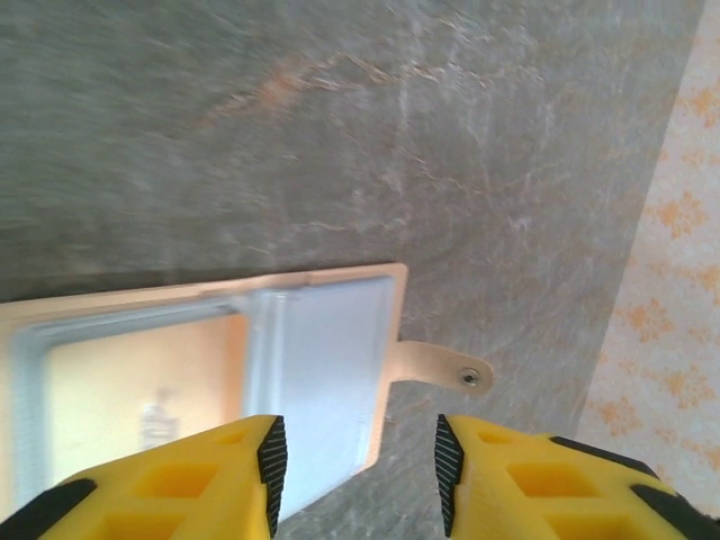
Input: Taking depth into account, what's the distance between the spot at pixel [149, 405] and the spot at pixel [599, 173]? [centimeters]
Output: 39.5 cm
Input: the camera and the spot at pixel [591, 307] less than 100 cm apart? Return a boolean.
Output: true
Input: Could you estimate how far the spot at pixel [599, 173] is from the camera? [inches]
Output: 15.1 in
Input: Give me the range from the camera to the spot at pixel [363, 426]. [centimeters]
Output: 20.8 cm
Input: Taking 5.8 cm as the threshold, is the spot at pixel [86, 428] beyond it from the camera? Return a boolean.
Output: true
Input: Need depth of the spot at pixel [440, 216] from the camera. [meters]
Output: 0.219 m
